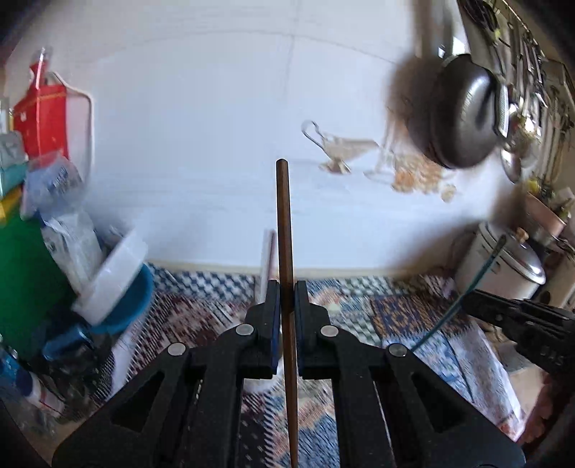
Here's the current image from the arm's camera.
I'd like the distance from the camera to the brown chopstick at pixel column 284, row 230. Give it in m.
0.13 metres
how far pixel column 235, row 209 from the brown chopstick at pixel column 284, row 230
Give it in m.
0.26 metres
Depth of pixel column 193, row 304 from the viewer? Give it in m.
0.38 metres
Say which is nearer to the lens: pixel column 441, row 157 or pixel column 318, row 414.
pixel column 318, row 414
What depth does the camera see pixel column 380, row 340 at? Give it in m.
0.36 metres
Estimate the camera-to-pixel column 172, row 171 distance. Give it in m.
0.32 metres
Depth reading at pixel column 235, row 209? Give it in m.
0.37 metres
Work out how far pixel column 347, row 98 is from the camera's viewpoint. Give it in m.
0.28 metres
